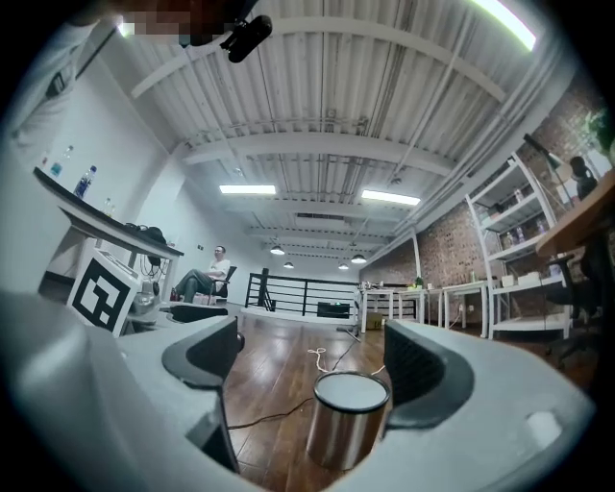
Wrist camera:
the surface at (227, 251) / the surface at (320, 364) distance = 4.16 m
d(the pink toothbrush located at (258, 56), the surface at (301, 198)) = not in view
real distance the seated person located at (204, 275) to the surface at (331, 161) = 2.92 m
